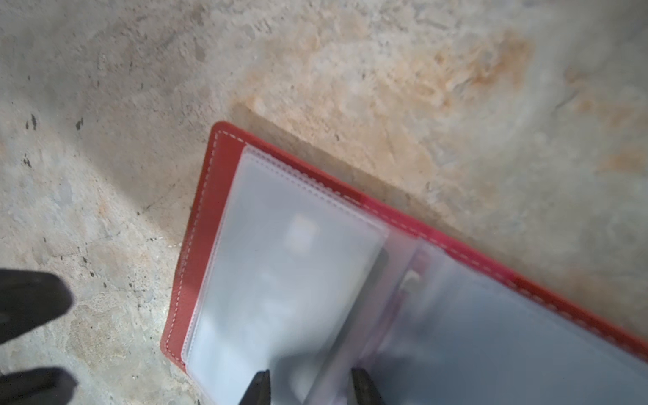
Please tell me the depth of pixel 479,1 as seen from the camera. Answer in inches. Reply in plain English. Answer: Pixel 479,1 lies at roughly 3.1 inches from the camera.
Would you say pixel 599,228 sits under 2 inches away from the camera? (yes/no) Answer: no
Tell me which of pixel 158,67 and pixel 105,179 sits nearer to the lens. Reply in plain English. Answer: Of pixel 158,67 and pixel 105,179, nearest the camera position is pixel 158,67.
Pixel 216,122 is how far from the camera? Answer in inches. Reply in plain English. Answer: The z-distance from the camera to pixel 216,122 is 4.5 inches.
